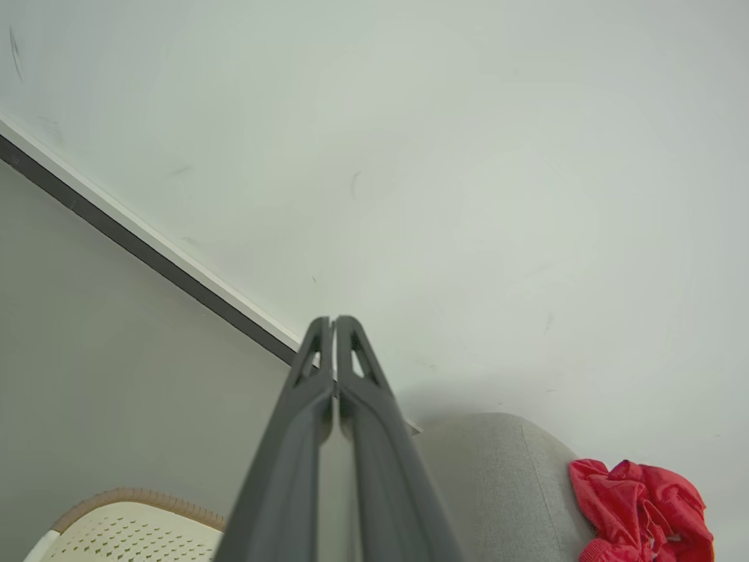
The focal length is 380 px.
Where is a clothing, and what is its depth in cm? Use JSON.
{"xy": [641, 504], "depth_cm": 46.2}
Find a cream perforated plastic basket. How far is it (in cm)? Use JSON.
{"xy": [132, 525], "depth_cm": 32.7}
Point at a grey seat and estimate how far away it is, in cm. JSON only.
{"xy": [496, 461], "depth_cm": 57.3}
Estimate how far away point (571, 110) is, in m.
0.47
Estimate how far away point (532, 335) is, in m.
0.68
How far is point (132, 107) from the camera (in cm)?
52.2
